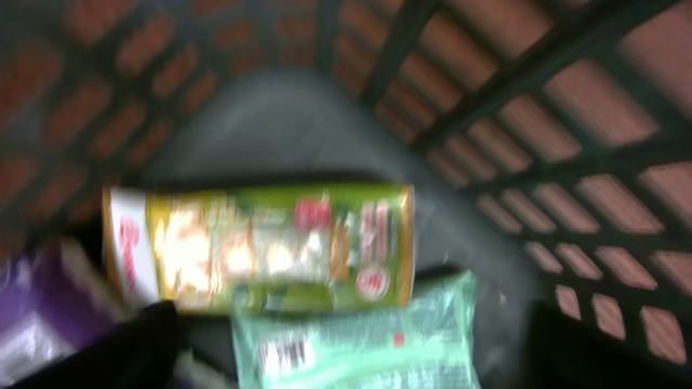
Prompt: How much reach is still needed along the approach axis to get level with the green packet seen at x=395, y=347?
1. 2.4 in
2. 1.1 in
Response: 1

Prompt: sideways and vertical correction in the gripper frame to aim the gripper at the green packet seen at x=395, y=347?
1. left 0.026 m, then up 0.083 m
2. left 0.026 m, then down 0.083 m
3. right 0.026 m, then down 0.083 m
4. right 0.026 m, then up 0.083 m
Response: 3

